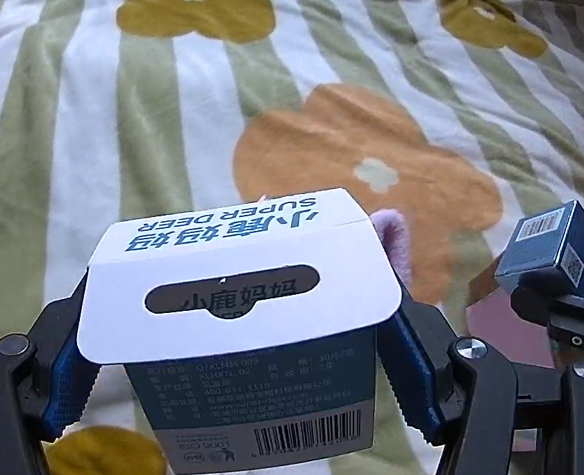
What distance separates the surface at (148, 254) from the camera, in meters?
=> 0.092 meters
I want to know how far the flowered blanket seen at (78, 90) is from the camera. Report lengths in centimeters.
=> 40.3 centimeters
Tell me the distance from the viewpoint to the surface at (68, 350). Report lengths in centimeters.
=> 7.7 centimeters
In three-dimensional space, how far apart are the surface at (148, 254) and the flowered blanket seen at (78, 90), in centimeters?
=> 40.3 centimeters
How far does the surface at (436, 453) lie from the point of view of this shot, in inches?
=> 12.3 inches
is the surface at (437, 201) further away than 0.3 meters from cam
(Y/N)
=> Y
